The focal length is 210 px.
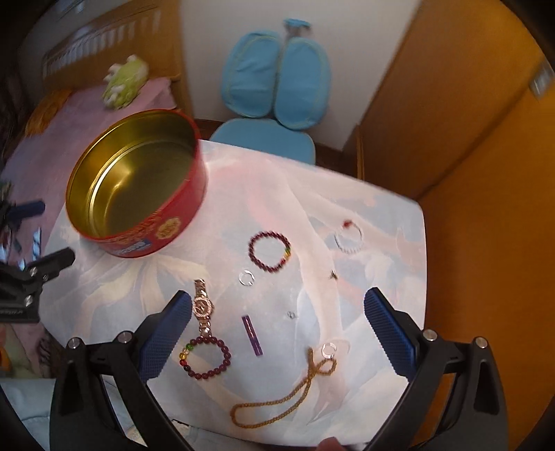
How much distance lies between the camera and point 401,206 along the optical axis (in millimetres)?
393

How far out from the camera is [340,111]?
1053 millimetres

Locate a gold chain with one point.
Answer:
(278, 402)

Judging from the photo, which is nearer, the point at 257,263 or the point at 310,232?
the point at 257,263

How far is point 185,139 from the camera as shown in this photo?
35.6 centimetres

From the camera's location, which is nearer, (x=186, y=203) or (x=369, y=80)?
(x=186, y=203)

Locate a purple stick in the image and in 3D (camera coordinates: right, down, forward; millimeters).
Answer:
(252, 335), at (-38, 143, 265)

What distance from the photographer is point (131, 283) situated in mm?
265

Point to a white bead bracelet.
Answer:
[349,238]

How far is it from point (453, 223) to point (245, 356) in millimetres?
477

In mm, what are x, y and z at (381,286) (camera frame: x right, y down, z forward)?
(171, 93, 321)

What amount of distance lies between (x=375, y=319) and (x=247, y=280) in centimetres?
22.6

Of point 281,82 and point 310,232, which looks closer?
point 310,232

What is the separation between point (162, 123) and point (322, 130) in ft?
3.606

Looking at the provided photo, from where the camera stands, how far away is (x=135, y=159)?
0.344 meters

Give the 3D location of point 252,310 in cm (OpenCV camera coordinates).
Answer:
(-3.9, 11.1, 28.2)

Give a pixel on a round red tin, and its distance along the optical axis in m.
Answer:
(153,239), 0.262 m

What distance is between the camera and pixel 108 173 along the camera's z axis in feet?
1.060

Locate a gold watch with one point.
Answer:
[203,309]

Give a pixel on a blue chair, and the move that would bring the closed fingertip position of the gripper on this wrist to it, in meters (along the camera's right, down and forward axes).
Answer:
(278, 90), offset (-0.011, -0.599, 0.587)

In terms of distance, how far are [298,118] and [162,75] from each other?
84.1 centimetres

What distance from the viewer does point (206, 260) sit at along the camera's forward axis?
299 millimetres

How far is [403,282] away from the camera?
1.077 ft
